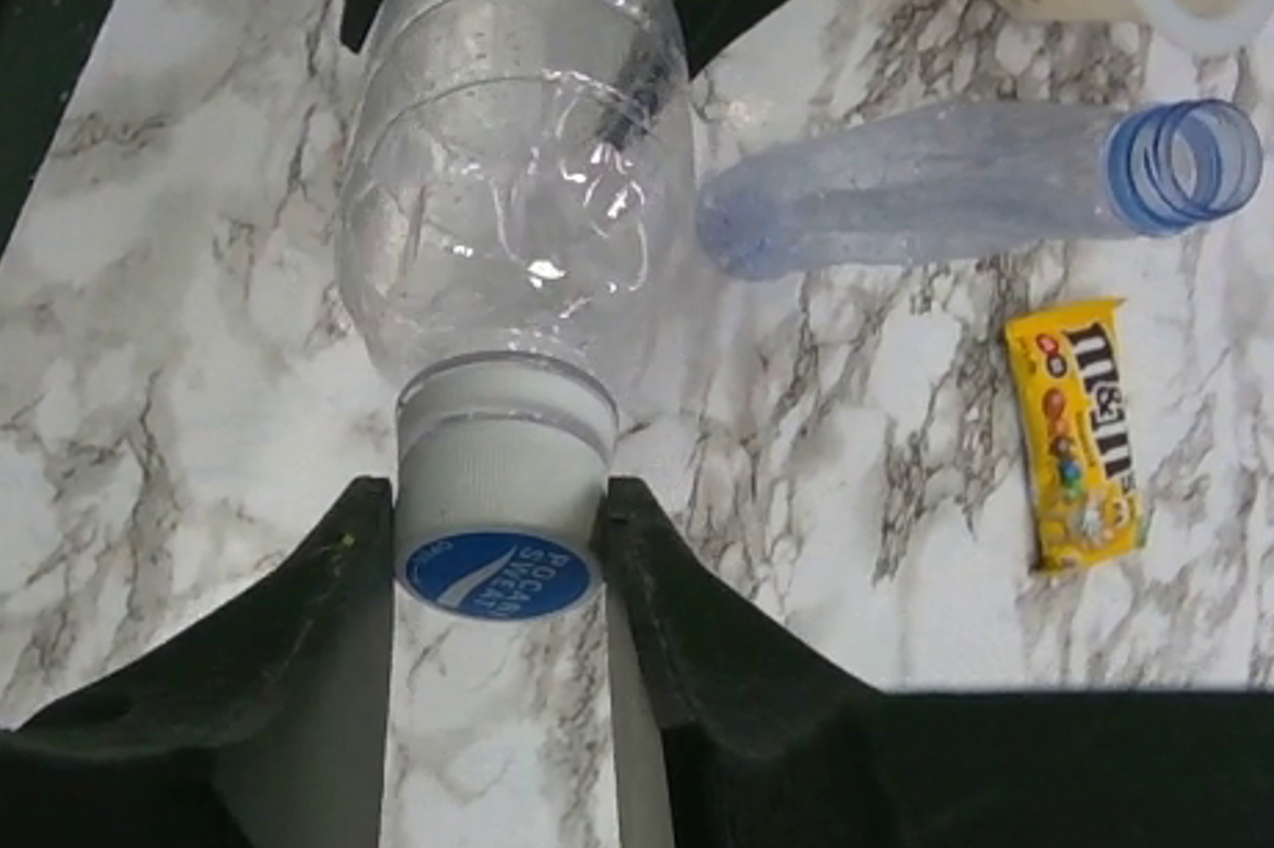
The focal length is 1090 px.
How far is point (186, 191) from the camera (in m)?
0.386
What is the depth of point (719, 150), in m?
0.456
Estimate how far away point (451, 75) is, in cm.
17.1
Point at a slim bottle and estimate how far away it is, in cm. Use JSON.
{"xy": [957, 186], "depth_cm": 31.9}
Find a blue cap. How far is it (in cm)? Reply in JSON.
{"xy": [501, 573], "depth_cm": 14.2}
